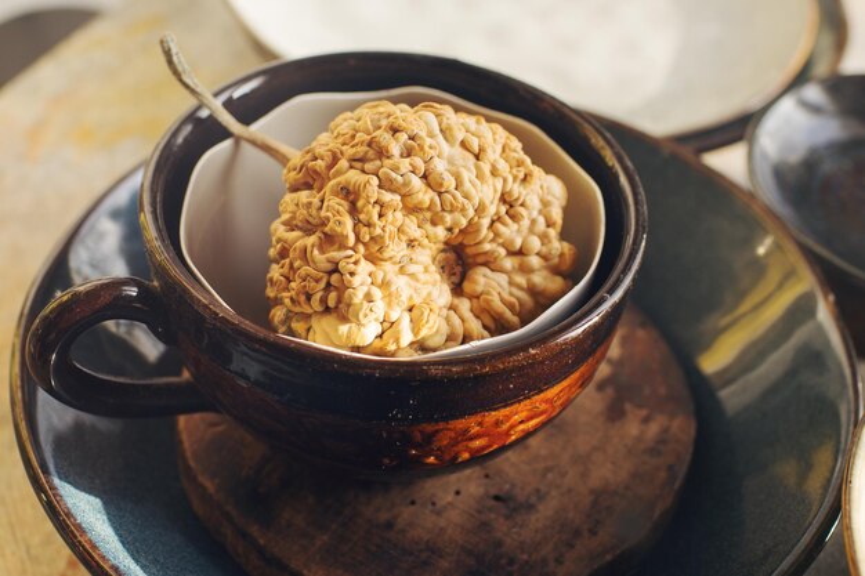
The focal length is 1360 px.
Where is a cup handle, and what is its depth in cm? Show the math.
Pixel: (101, 386)
Opposite edges: (43, 310), (212, 409)
Span in pixels = sqrt((212 - 43)^2 + (409 - 310)^2) = 196 px
Actual span ≈ 4.6 cm
Depth = focal length * actual span / span in pixels = 1360 * 4.6 / 196 = 31.9 cm
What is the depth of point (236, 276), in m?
0.369
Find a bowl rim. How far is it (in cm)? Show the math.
Pixel: (376, 363)
Opposite edges: (144, 227), (645, 235)
Span in pixels = sqrt((645 - 144)^2 + (235 - 227)^2) = 501 px
Actual span ≈ 11.5 cm
Depth = focal length * actual span / span in pixels = 1360 * 11.5 / 501 = 31.2 cm
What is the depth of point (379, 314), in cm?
30.9
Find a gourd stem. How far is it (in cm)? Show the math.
Pixel: (219, 108)
Opposite edges: (159, 44), (286, 163)
Span in pixels = sqrt((286 - 159)^2 + (163 - 44)^2) = 174 px
Actual span ≈ 4.4 cm
Depth = focal length * actual span / span in pixels = 1360 * 4.4 / 174 = 34.4 cm
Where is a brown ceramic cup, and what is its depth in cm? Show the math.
Pixel: (335, 380)
Opposite edges: (28, 347), (637, 268)
Span in pixels = sqrt((637 - 28)^2 + (347 - 268)^2) = 614 px
Actual span ≈ 14.2 cm
Depth = focal length * actual span / span in pixels = 1360 * 14.2 / 614 = 31.5 cm
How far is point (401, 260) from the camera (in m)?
0.317
